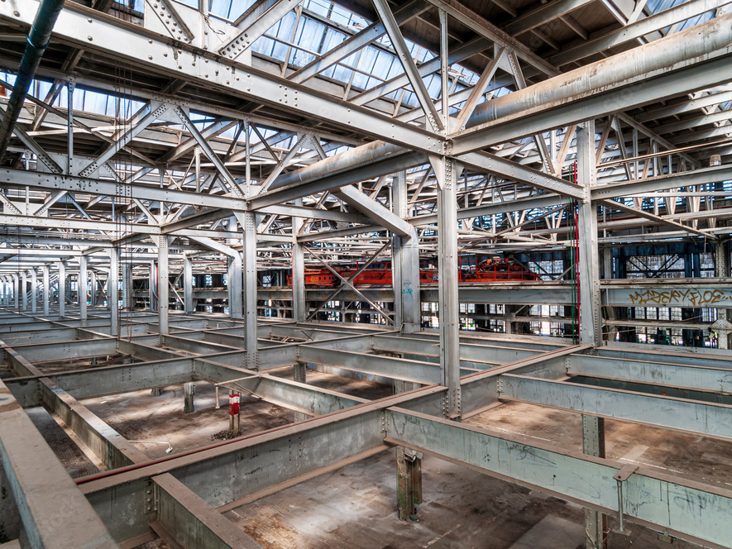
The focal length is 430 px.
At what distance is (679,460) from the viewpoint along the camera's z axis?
304 inches

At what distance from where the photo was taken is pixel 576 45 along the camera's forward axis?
713 cm

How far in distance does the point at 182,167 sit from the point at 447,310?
10023 mm

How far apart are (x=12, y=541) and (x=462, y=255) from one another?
84.7ft

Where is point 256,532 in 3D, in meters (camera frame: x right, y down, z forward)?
(-1.50, 3.56, 6.03)

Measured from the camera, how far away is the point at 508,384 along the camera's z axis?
6.19 meters

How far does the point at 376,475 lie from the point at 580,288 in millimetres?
5434

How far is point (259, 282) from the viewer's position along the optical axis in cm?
3876

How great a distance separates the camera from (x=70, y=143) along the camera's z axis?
700 centimetres

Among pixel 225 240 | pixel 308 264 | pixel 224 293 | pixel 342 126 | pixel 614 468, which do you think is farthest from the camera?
pixel 308 264

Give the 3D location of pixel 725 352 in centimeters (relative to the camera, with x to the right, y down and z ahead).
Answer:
(694, 151, 821)

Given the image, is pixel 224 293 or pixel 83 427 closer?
pixel 83 427

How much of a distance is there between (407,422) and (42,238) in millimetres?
15744

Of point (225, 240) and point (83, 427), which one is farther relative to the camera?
point (225, 240)

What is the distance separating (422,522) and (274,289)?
15.5 meters

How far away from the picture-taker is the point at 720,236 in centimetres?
1693

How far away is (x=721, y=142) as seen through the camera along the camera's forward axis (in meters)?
6.07

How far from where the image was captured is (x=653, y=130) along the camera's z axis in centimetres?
1111

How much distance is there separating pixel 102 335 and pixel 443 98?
39.1ft

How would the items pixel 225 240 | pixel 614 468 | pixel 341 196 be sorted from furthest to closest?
1. pixel 225 240
2. pixel 341 196
3. pixel 614 468

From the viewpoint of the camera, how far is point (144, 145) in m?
10.6

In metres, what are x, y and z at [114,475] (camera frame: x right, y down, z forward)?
(-1.89, 1.52, 3.31)

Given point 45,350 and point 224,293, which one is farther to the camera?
point 224,293
